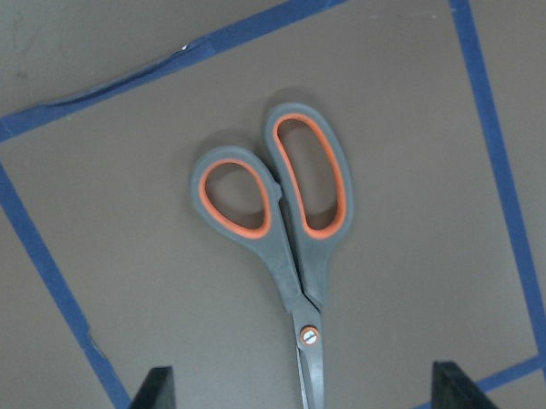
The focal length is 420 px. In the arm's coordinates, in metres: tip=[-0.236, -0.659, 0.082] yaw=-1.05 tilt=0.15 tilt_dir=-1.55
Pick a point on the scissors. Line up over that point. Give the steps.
Scissors: at (302, 281)
Going straight down, the gripper lands at: (274, 303)
Offset right in the image ≈ 0.015 m
Offset up in the image ≈ 0.013 m
Image right, in the arm's axes = (cos(yaw), sin(yaw)) = (cos(-1.05), sin(-1.05)) = (0.498, -0.867)
Image up, in the arm's axes = (-sin(yaw), cos(yaw)) = (0.867, 0.498)
Move = offset right × image right + offset up × image up = 0.015 × (0.498, -0.867) + 0.013 × (0.867, 0.498) = (0.019, -0.007) m
Target = tip + move = (-0.236, -0.659) + (0.019, -0.007) = (-0.217, -0.666) m
Distance to move = √(0.019² + (-0.007)²) = 0.02025 m
Lined up to begin with (within 0.02 m)? 0.02025 ≥ 0.02, so no
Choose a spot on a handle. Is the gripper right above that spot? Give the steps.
Handle: at (316, 243)
Going straight down, the gripper lands at: (274, 303)
Offset right in the image ≈ 0.022 m
Offset up in the image ≈ 0.035 m
Image right, in the arm's axes = (cos(yaw), sin(yaw)) = (cos(-1.05), sin(-1.05)) = (0.498, -0.867)
Image up, in the arm's axes = (-sin(yaw), cos(yaw)) = (0.867, 0.498)
Move = offset right × image right + offset up × image up = 0.022 × (0.498, -0.867) + 0.035 × (0.867, 0.498) = (0.041, -0.002) m
Target = tip + move = (-0.236, -0.659) + (0.041, -0.002) = (-0.195, -0.661) m
Distance to move = √(0.041² + (-0.002)²) = 0.041 m
Lined up (within 0.02 m)? 0.041 ≥ 0.02, so no
